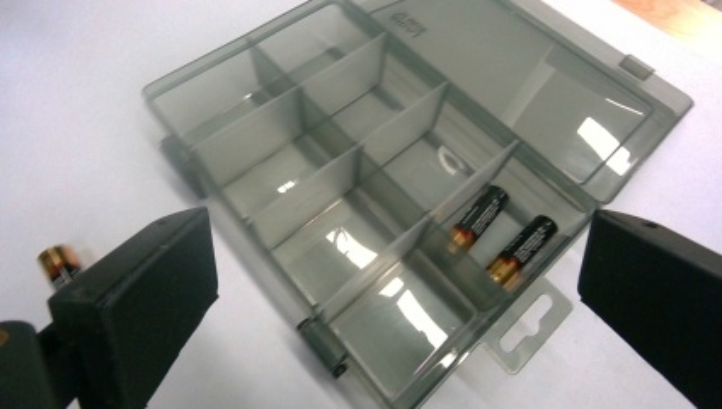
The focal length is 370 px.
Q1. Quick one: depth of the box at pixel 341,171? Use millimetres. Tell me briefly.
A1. Along the camera's viewing axis, the box at pixel 341,171 is 184 mm out.

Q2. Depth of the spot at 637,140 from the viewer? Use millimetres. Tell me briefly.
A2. The camera is separated from the spot at 637,140 by 233 mm.

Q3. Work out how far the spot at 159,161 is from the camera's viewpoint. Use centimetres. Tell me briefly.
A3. Along the camera's viewing axis, the spot at 159,161 is 21.9 cm out.

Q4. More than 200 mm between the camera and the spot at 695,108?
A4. Yes.

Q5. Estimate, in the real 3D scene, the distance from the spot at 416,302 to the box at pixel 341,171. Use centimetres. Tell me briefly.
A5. The distance of the spot at 416,302 from the box at pixel 341,171 is about 7.6 cm.

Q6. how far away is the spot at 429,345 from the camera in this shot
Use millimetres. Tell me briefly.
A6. The distance from the camera to the spot at 429,345 is 179 mm.

